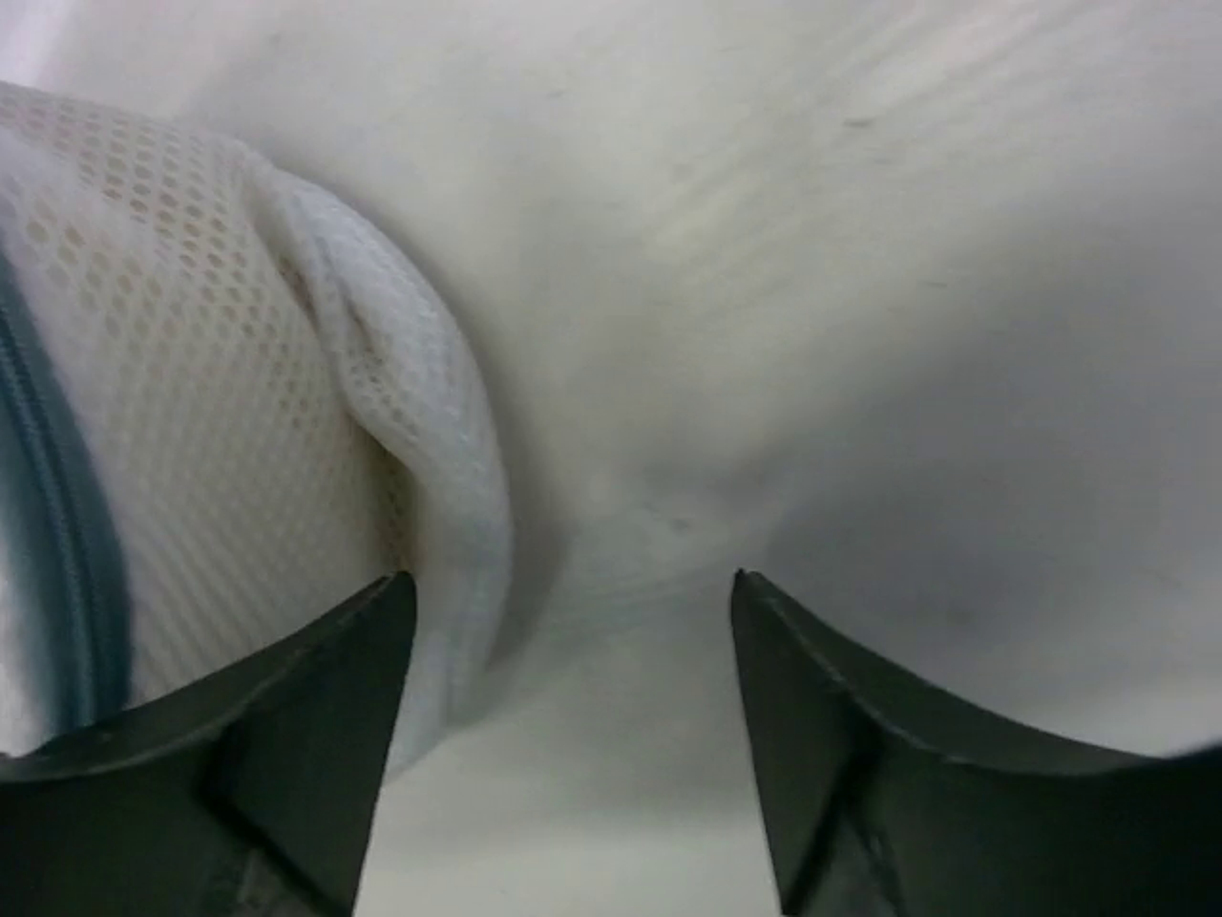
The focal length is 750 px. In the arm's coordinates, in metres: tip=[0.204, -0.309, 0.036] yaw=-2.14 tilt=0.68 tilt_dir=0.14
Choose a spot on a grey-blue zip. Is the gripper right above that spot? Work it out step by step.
Grey-blue zip: pixel (67, 535)
Spot straight below the gripper: (637, 540)
Offset right in the picture ~ -0.035 m
Offset up in the picture ~ 0.032 m
Picture right, in the arm's axes = (cos(yaw), sin(yaw)) = (cos(-2.14), sin(-2.14)) = (-0.539, -0.842)
Picture up, in the arm's axes = (-sin(yaw), cos(yaw)) = (0.842, -0.539)
Move = offset right * picture right + offset up * picture up = -0.035 * (-0.539, -0.842) + 0.032 * (0.842, -0.539) = (0.046, 0.012) m
Target = tip + move = (0.204, -0.309) + (0.046, 0.012) = (0.250, -0.297) m
Distance to move = sqrt(0.046**2 + 0.012**2) = 0.048 m
Lined up (within 0.02 m)? 0.048 >= 0.02, so no
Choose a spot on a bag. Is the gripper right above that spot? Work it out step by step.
Bag: pixel (172, 421)
Spot straight below the gripper: (637, 540)
Offset right in the picture ~ -0.040 m
Offset up in the picture ~ 0.042 m
Picture right, in the arm's axes = (cos(yaw), sin(yaw)) = (cos(-2.14), sin(-2.14)) = (-0.539, -0.842)
Picture up, in the arm's axes = (-sin(yaw), cos(yaw)) = (0.842, -0.539)
Move = offset right * picture right + offset up * picture up = -0.040 * (-0.539, -0.842) + 0.042 * (0.842, -0.539) = (0.057, 0.011) m
Target = tip + move = (0.204, -0.309) + (0.057, 0.011) = (0.261, -0.298) m
Distance to move = sqrt(0.057**2 + 0.011**2) = 0.058 m
Lined up (within 0.02 m)? 0.058 >= 0.02, so no
